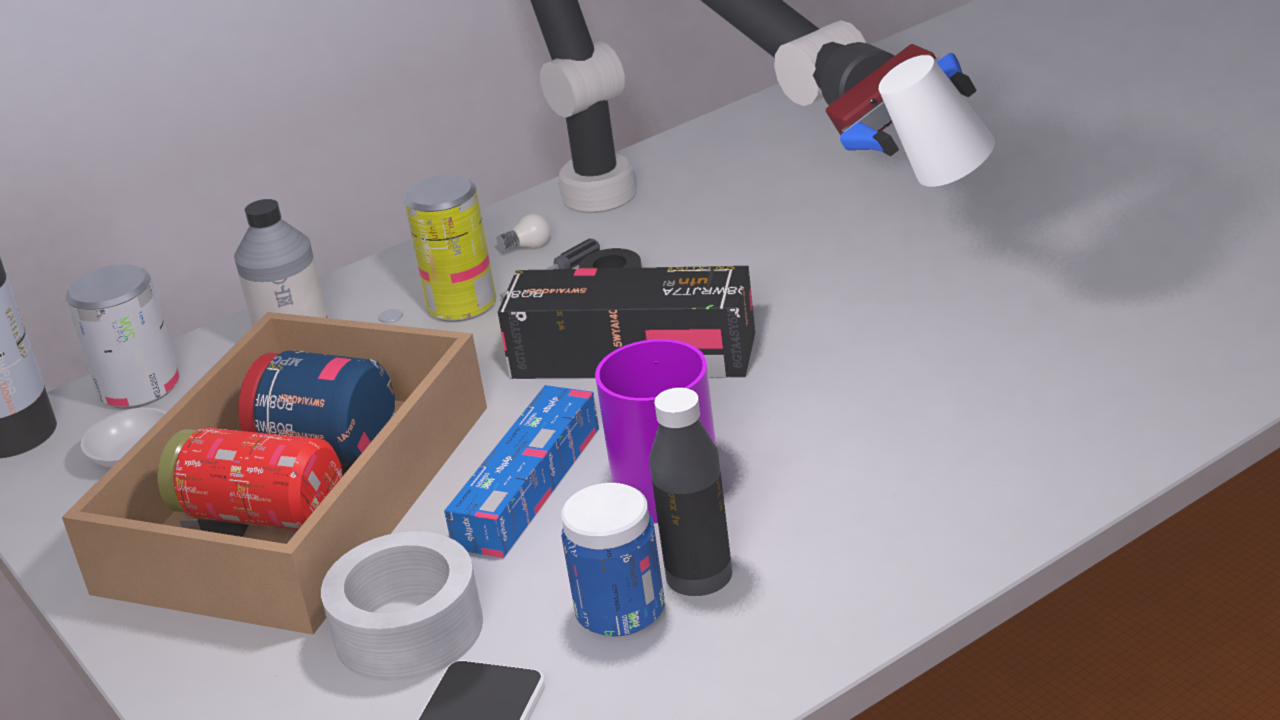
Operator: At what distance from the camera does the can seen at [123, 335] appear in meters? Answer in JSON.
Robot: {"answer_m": 1.62}
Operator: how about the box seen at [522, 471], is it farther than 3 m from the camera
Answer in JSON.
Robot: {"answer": false}
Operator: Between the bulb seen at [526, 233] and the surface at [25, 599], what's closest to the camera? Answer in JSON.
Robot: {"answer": "surface at [25, 599]"}
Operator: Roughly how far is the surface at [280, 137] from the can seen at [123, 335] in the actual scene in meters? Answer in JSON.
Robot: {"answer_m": 0.54}
